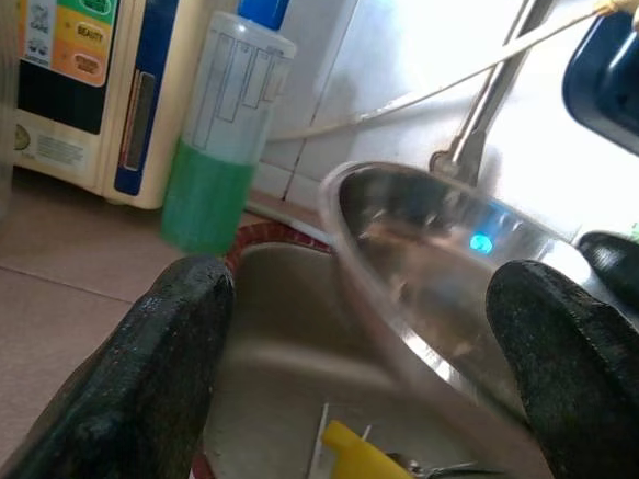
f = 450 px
Q: From where the camera is, is point (2, 41) the more distant one compared to point (545, 209)? Return a boolean.
A: false
Q: What is the distance between the bowl at (438, 238) and point (140, 66), measured point to point?
A: 22.4 cm
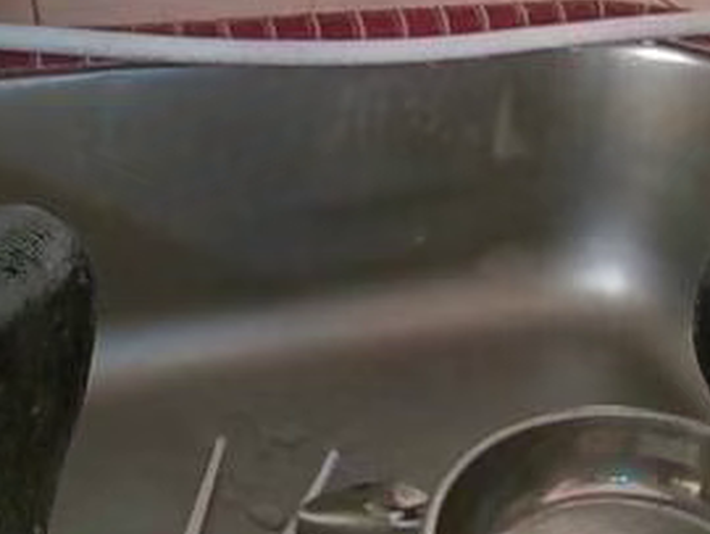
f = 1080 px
Q: From where the camera is, is point (500, 240) the more distant one compared to point (485, 40)? Return a boolean.
A: true
Q: What is the distance between point (569, 161) and the white hose at (348, 51), measured point to point?
A: 13.1 cm
